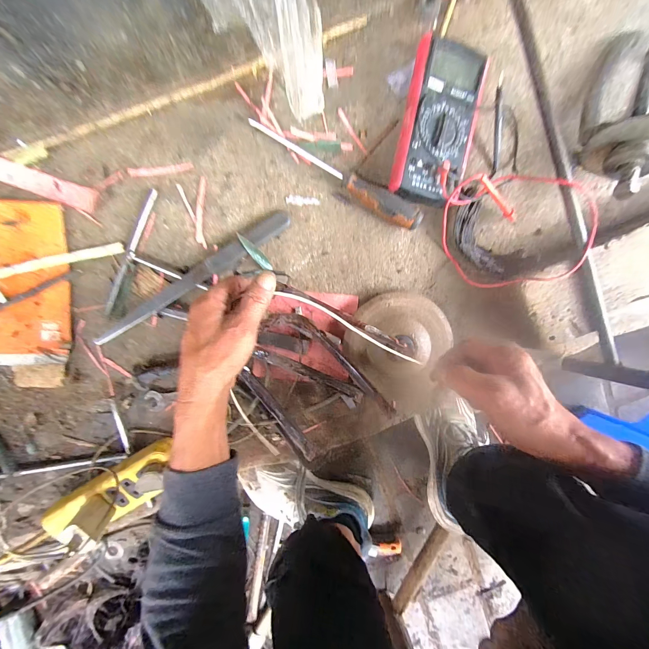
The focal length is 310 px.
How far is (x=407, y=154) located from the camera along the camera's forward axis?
374mm

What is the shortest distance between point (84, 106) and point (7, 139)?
0.102m

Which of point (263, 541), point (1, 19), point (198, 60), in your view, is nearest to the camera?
point (1, 19)

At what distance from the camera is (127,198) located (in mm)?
406

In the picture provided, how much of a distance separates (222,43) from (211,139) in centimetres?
10.0

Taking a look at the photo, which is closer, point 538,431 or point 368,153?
point 538,431

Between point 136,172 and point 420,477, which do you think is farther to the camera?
point 420,477

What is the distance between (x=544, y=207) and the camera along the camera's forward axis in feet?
1.393

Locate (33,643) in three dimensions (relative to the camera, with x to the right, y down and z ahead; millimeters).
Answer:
(-569, 625, 611)

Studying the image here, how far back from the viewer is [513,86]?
0.419 metres

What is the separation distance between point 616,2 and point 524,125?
0.207 meters

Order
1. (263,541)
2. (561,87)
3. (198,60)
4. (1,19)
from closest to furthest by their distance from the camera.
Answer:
1. (1,19)
2. (198,60)
3. (561,87)
4. (263,541)

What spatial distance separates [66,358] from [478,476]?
20.67 inches

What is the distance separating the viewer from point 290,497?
1.795 feet

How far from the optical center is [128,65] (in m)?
0.346

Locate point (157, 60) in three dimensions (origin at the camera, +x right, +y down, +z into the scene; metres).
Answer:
(-0.187, -0.295, 0.349)

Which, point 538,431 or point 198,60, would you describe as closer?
point 538,431

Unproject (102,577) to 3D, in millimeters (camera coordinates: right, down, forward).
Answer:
(-449, 512, 632)

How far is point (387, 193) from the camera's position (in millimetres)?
391

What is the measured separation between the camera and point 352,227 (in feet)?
1.365

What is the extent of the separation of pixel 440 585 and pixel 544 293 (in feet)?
2.201

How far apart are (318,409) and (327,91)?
42.2 cm

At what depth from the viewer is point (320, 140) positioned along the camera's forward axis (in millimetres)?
405
